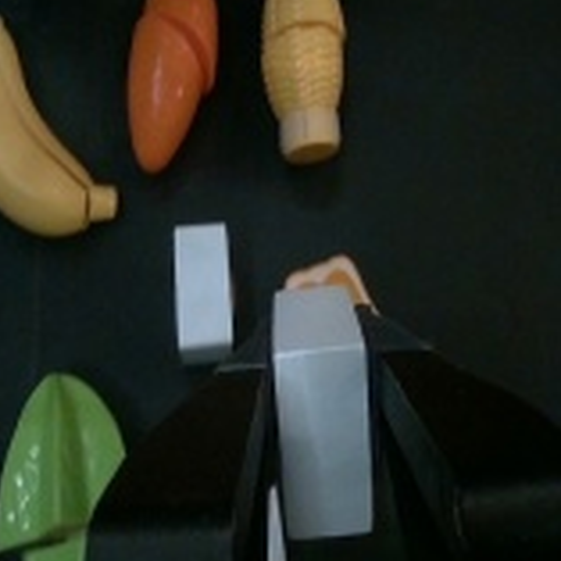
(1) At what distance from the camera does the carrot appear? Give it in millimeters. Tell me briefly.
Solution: 229 mm.
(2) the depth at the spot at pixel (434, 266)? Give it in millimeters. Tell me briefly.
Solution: The camera is 252 mm from the spot at pixel (434, 266).
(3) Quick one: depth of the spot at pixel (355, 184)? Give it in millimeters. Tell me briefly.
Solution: 255 mm, roughly.
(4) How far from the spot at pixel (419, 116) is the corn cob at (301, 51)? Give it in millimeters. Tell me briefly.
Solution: I'd say 66 mm.
